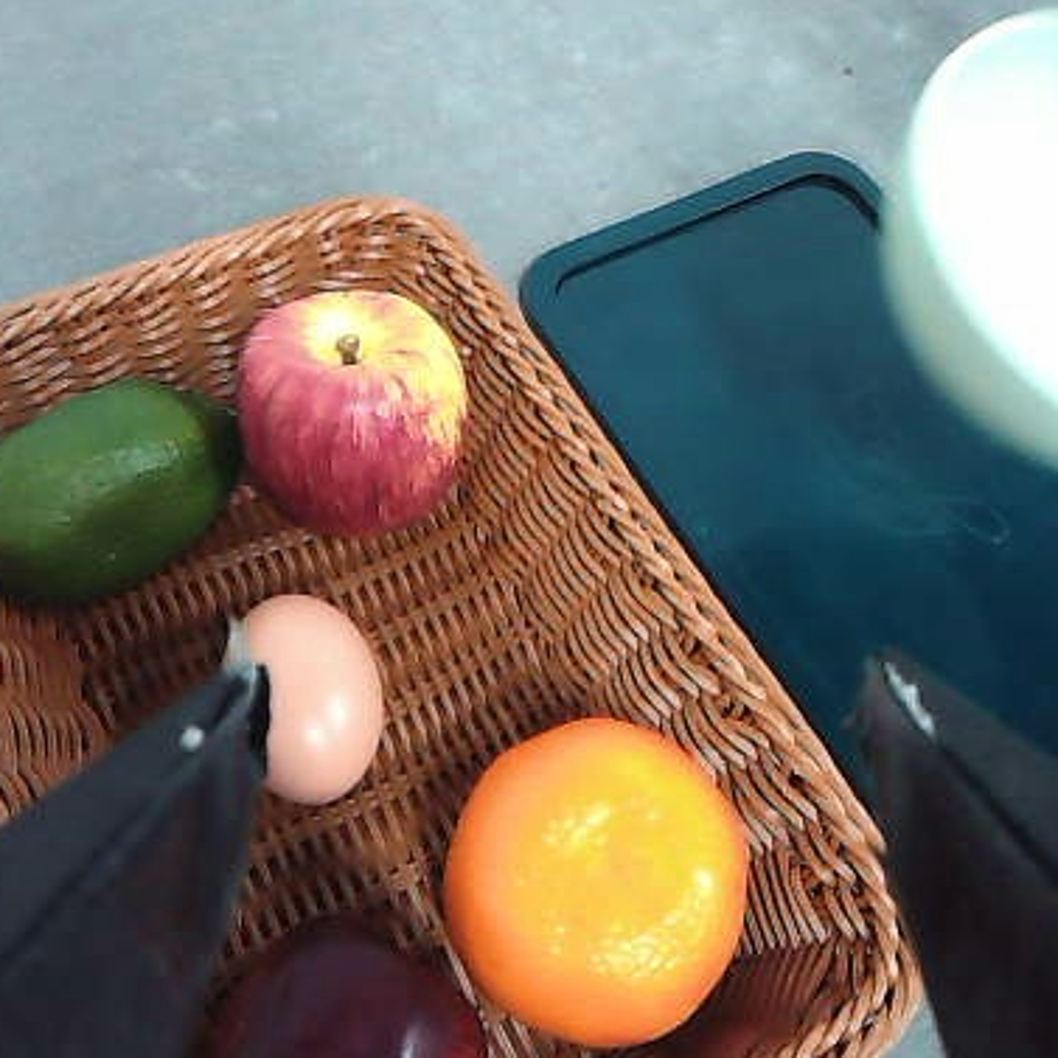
Query: Filling the blank in 'the orange fruit at 593,885 is to the ___ of the apple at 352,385', which word makes it true, right or left?
Result: right
Query: If a tool sweeps the apple rightward in the camera image, does the apple get closer to the orange fruit at 593,885?
Result: yes
Query: Which way should I slide the picture under the crop box to centre the egg at 326,702, right or left?
Result: right
